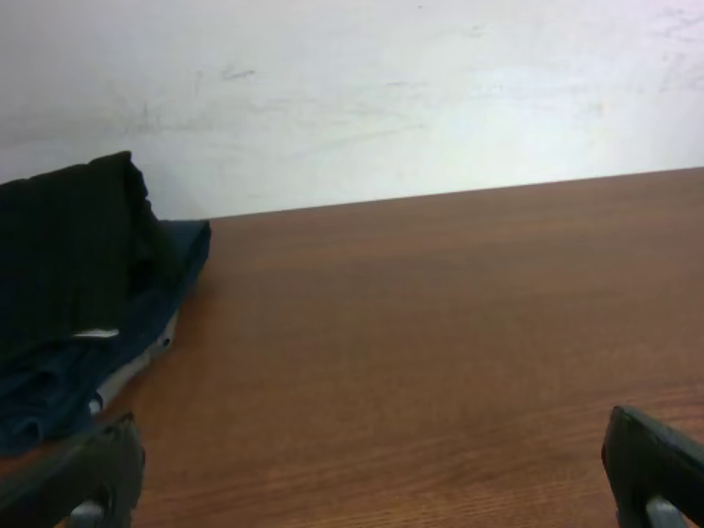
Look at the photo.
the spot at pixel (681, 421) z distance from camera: 29.0 centimetres
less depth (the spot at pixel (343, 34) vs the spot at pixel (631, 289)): the spot at pixel (631, 289)
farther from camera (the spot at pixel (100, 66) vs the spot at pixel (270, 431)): the spot at pixel (100, 66)
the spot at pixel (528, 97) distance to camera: 58.4 centimetres
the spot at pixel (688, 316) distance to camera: 37.8 centimetres
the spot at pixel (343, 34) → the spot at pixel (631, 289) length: 39.7 centimetres
